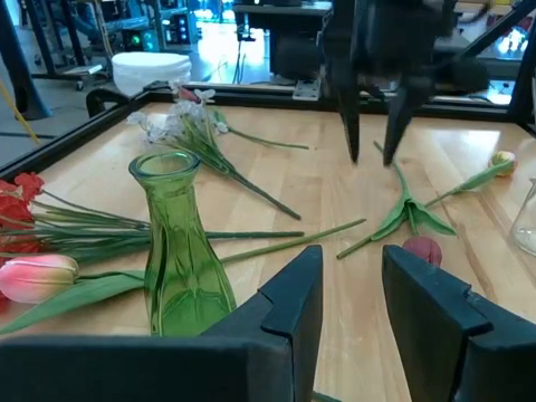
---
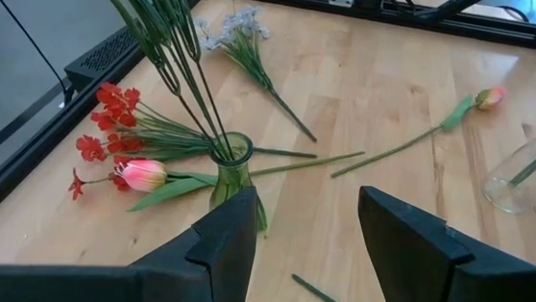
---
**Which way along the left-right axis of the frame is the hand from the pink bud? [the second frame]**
Right.

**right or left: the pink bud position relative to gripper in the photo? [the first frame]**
Left.

